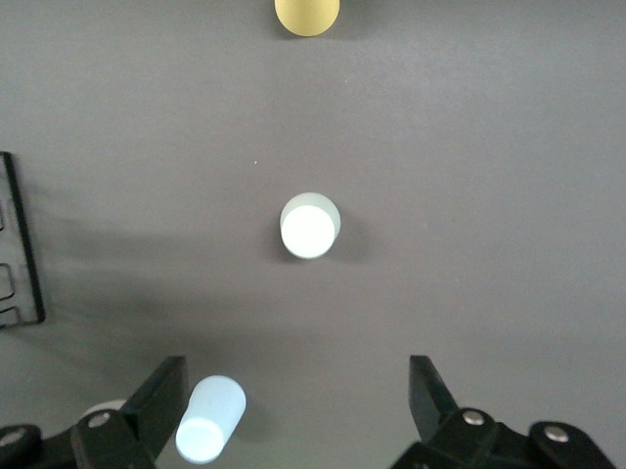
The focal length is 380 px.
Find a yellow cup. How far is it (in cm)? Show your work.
Position in the image: (303, 17)
Opposite edges: (279, 18), (335, 18)
Apparent span = 335 − 279 = 56 px
Actual span ≈ 6.5 cm
Distance = focal length × actual span / apparent span = 380 × 6.5 / 56 = 44.1 cm
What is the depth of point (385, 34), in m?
0.45
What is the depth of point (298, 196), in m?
0.47
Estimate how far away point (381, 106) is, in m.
0.46
